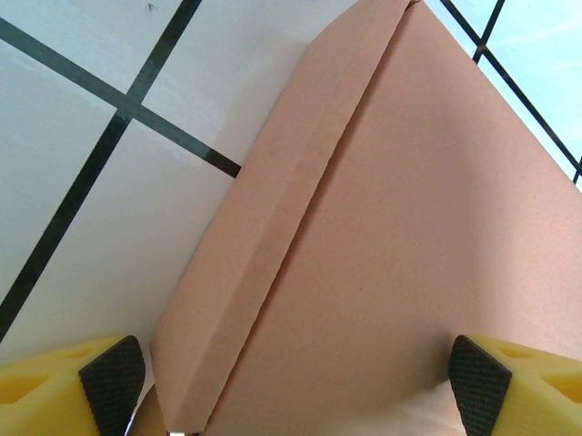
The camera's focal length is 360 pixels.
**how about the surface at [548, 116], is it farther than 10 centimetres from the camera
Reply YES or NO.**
YES

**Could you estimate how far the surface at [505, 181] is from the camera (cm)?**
10.6 centimetres

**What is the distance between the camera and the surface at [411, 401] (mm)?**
92 millimetres

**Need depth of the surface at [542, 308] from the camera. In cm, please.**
11.8 centimetres

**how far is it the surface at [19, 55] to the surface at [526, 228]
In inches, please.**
5.7 inches

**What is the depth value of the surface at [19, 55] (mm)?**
79 millimetres

